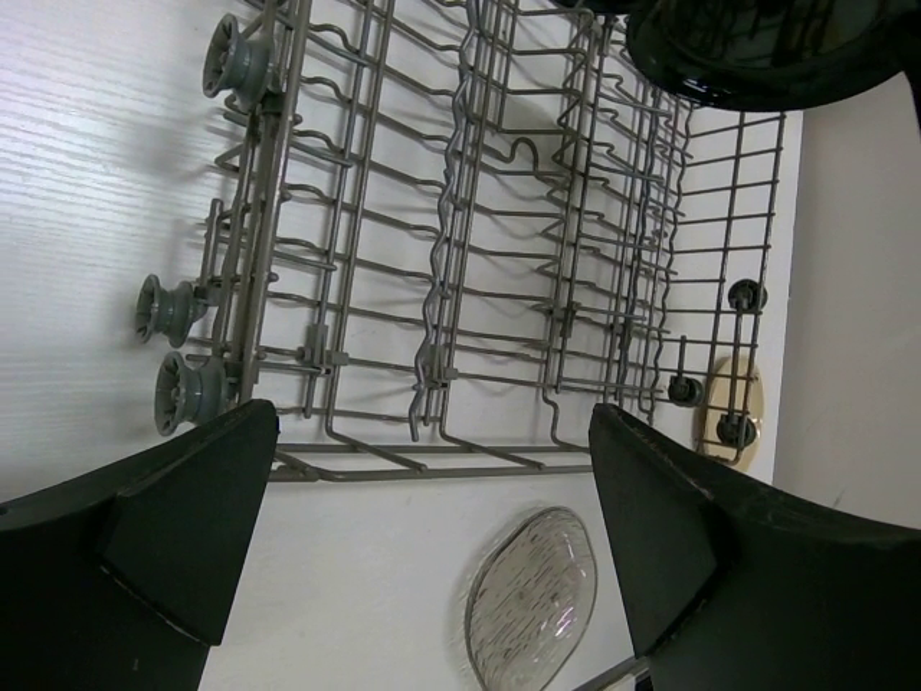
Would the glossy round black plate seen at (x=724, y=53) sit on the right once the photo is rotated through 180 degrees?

no

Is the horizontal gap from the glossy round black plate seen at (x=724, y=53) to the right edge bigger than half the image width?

no

